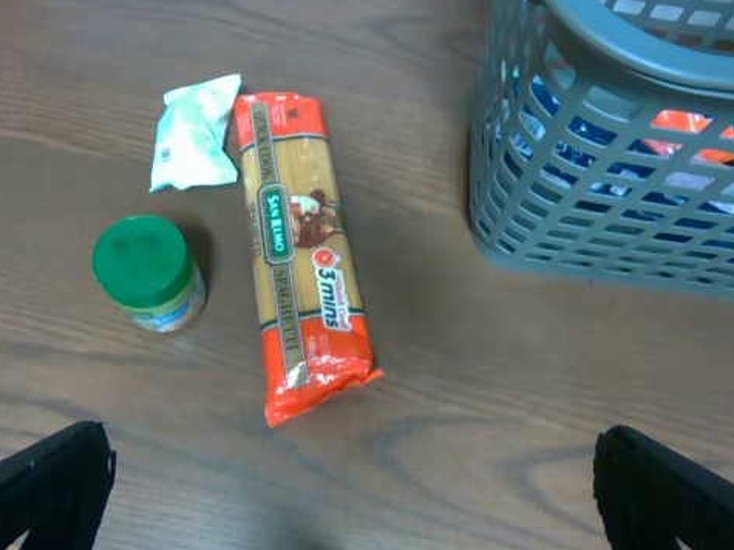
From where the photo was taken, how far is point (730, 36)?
478mm

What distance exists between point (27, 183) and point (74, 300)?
13.6 centimetres

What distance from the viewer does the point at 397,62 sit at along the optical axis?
0.57 m

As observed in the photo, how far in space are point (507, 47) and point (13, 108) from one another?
0.47 meters

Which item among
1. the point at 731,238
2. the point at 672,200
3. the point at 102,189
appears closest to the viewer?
the point at 672,200

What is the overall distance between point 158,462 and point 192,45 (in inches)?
17.14

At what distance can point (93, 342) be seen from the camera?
402 millimetres

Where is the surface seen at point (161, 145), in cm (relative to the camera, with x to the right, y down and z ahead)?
(-18.8, -11.8, 45.1)

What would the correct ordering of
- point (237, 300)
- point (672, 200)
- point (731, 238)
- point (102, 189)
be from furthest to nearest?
1. point (102, 189)
2. point (237, 300)
3. point (731, 238)
4. point (672, 200)

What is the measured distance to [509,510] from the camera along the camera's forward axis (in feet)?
1.27

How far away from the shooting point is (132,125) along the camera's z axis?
494 millimetres

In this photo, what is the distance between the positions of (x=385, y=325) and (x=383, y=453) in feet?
0.35

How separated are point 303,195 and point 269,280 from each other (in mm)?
85

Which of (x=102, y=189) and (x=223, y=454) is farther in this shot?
(x=102, y=189)

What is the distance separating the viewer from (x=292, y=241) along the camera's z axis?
425mm

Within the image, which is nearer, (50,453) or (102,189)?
(50,453)

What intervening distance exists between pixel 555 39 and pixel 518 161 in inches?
3.97

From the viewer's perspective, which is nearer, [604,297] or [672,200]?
[672,200]

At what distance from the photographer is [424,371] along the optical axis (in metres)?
0.42

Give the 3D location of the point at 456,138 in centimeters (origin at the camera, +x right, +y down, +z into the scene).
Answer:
(9.4, -14.4, 53.0)

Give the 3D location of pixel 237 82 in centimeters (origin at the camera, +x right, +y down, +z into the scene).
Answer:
(-12.7, -18.8, 48.4)

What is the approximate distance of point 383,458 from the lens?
392 millimetres

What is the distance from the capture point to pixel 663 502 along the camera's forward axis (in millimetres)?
75
